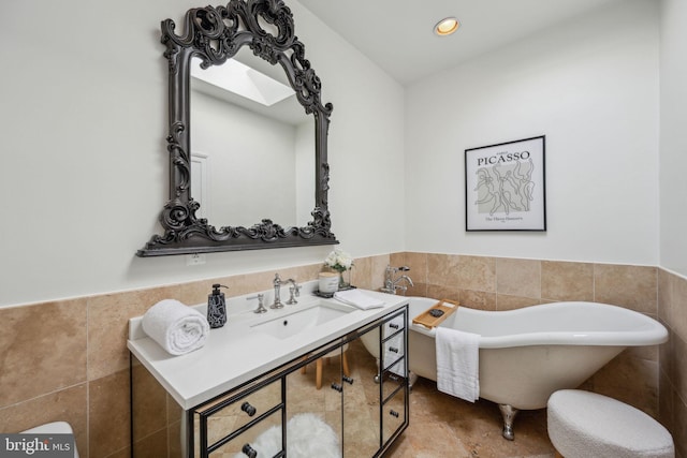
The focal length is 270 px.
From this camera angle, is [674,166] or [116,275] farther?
[674,166]

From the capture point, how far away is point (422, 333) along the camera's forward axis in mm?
1778

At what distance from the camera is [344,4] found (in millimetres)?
1746

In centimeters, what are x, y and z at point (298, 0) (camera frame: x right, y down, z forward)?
(-28, -145, 172)

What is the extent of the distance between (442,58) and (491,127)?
72cm

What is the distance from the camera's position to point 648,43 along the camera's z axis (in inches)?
65.7

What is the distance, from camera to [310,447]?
1.04m

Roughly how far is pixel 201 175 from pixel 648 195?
2.59m

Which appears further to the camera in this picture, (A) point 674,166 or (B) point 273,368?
(A) point 674,166

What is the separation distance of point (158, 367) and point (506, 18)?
2.76 m

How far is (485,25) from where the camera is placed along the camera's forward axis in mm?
1936

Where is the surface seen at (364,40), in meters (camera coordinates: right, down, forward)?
(0.16, -1.45, 2.08)

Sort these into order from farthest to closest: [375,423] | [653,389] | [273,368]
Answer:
[653,389], [375,423], [273,368]

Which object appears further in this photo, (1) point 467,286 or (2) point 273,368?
(1) point 467,286

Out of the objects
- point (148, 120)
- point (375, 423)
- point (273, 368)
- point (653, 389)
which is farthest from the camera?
point (653, 389)

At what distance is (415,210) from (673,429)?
204 cm

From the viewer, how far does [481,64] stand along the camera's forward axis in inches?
90.0

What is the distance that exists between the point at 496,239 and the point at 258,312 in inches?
75.5

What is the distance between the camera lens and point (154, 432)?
95 centimetres

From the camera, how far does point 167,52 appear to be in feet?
3.79

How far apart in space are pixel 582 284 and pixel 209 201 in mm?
2428

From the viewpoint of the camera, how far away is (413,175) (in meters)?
2.69

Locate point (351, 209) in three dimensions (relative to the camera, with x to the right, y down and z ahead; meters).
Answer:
(0.06, -0.15, 2.13)
